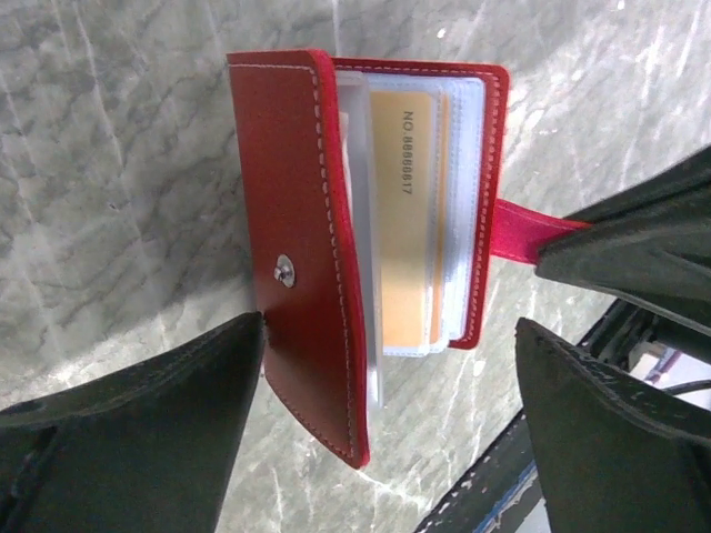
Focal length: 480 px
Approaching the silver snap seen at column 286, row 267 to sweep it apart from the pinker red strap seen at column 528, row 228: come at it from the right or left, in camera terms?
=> right
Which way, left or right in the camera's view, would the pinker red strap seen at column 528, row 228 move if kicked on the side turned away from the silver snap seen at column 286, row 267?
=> left
